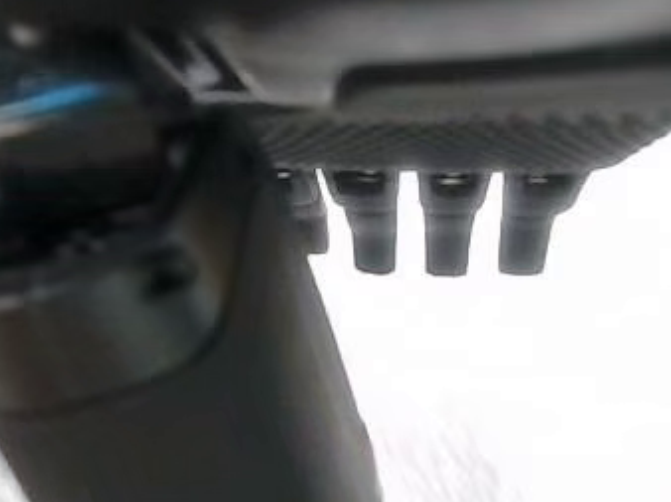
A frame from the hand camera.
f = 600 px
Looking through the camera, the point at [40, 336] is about 54 millimetres away.
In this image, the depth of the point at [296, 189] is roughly 113 millimetres.
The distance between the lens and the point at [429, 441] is 477 millimetres.
